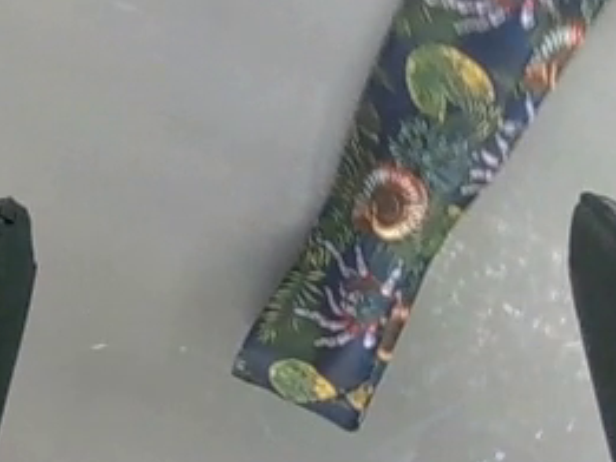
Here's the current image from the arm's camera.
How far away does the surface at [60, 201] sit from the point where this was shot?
Maybe 281 millimetres.

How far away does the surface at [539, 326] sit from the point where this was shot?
Maybe 262 millimetres.

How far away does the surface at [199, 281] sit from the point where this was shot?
Maybe 280 millimetres.

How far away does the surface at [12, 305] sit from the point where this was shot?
Maybe 142 millimetres.

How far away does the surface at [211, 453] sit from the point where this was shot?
Maybe 301 millimetres.

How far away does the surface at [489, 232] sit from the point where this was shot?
Maybe 255 millimetres.

